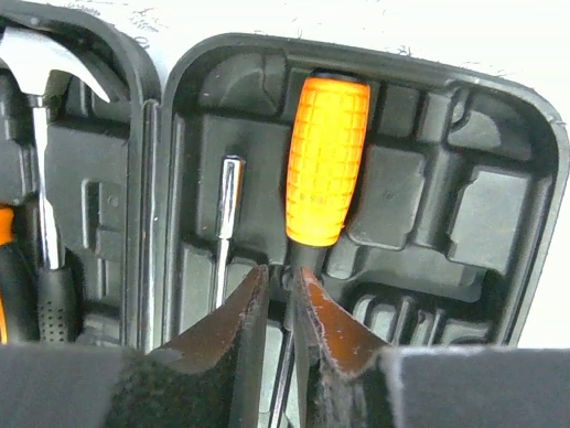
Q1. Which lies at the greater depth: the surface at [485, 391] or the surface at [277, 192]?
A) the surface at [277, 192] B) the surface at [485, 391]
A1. A

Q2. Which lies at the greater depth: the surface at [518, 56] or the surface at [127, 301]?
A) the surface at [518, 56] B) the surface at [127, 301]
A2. B

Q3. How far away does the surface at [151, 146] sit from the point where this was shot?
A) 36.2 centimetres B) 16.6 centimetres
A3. B

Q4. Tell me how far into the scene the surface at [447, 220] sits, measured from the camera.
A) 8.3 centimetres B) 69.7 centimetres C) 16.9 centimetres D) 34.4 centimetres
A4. C

